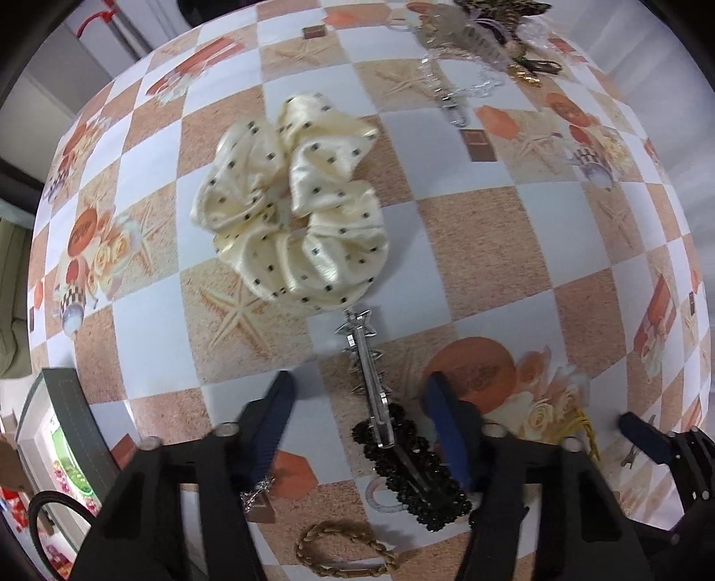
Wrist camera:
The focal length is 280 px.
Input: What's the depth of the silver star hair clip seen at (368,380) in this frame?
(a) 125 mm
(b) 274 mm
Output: a
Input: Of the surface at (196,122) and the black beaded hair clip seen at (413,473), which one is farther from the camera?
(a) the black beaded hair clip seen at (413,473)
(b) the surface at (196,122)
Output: b
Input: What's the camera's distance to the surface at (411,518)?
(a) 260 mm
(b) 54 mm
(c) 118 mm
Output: c
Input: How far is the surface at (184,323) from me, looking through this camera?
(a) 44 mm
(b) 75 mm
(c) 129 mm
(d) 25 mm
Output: c
